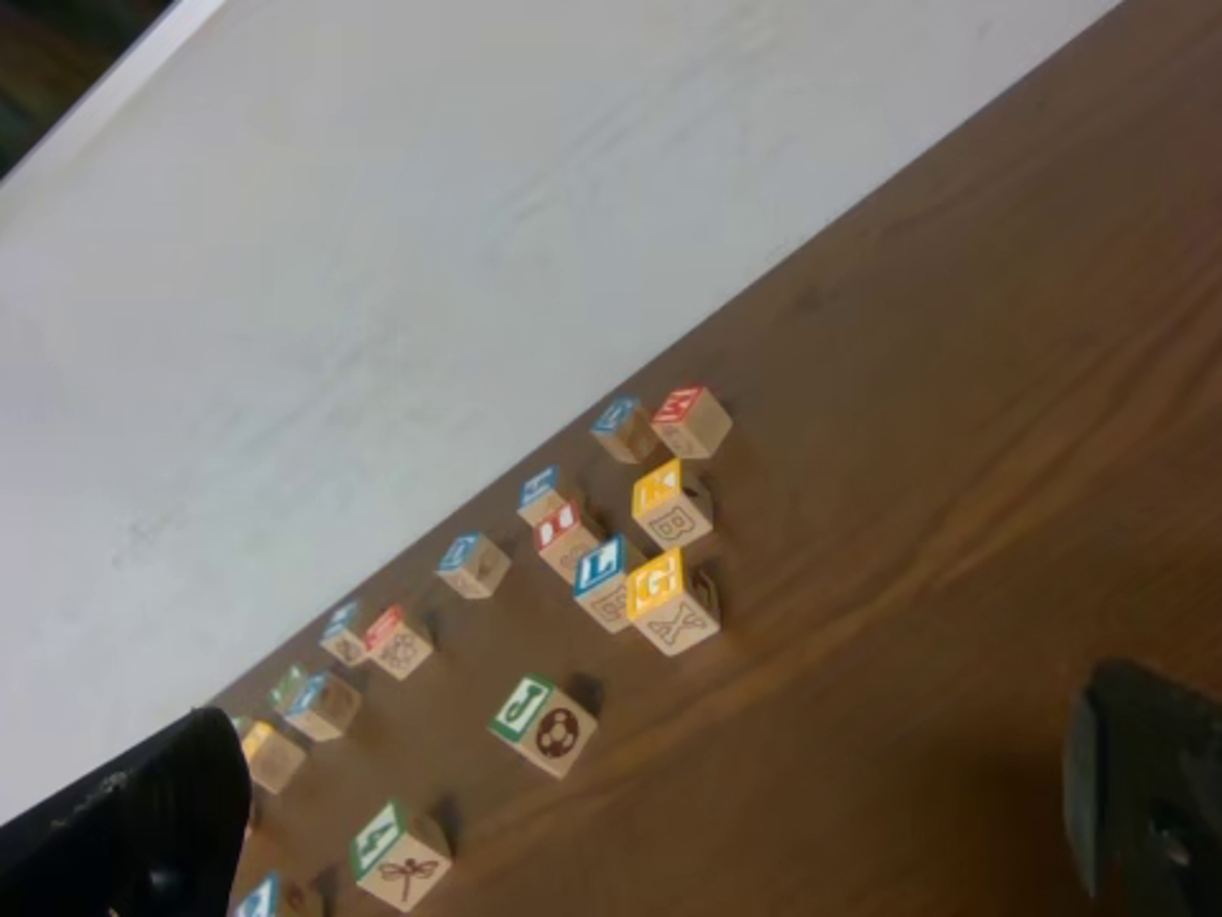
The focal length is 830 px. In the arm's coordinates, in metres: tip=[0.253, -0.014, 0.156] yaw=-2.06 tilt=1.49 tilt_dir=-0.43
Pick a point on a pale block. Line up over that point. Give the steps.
Pale block: pixel (673, 602)
Where the gripper would land: below the image
Error right in the image: about -0.079 m
Error up in the image: about 0.210 m
Image right, in the arm's axes = (cos(yaw), sin(yaw)) = (cos(-2.06), sin(-2.06)) = (-0.470, -0.883)
Image up, in the arm's axes = (-sin(yaw), cos(yaw)) = (0.883, -0.470)
Move = error right * image right + error up * image up = -0.079 * (-0.470, -0.883) + 0.210 * (0.883, -0.470) = (0.223, -0.029) m
New position = tip + move = (0.253, -0.014) + (0.223, -0.029) = (0.476, -0.043) m
Distance to move = sqrt(0.223^2 + (-0.029)^2) = 0.225 m
Lined up before the move (within 0.02 m)? 0.225 >= 0.02, so no
